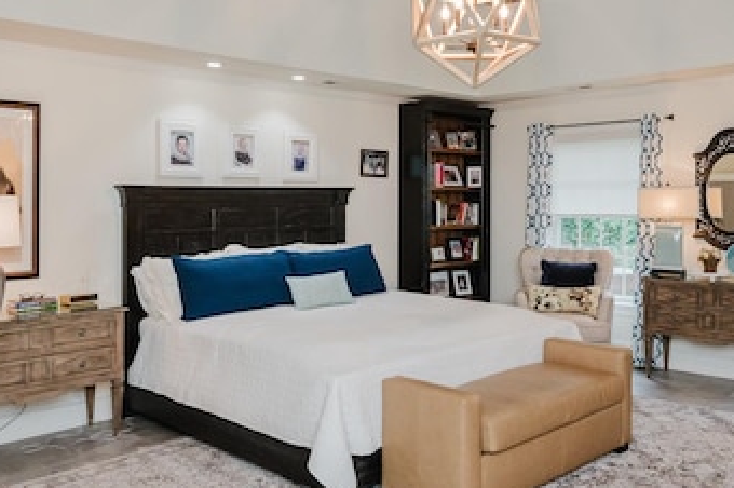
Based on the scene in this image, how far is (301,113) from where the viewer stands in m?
5.96

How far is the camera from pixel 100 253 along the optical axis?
189 inches

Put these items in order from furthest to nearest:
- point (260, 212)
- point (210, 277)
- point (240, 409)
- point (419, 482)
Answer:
point (260, 212) > point (210, 277) > point (240, 409) > point (419, 482)

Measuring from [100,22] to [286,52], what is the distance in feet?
4.43

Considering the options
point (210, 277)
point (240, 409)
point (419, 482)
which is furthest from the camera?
point (210, 277)

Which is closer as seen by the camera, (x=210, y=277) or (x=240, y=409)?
(x=240, y=409)

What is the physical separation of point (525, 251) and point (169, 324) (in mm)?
3414

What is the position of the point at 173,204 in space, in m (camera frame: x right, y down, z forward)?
(-1.33, -0.28, 5.04)

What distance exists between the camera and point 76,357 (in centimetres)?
420

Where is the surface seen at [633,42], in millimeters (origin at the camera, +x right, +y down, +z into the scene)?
(2078, -1578, 5572)

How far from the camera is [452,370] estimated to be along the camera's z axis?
383 centimetres

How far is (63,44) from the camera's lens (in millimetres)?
4348

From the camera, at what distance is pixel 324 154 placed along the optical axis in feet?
20.3

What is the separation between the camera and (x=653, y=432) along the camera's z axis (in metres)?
4.49

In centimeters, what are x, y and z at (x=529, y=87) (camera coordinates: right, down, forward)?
(143, -138, 632)

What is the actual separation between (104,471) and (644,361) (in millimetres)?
4281

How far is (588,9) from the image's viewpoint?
577 cm

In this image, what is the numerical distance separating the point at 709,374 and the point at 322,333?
3593mm

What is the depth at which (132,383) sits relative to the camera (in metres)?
4.78

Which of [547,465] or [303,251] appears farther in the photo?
[303,251]

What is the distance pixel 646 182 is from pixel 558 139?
0.99 m

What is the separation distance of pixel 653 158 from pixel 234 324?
3.85 m

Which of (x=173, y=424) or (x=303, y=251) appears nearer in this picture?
(x=173, y=424)
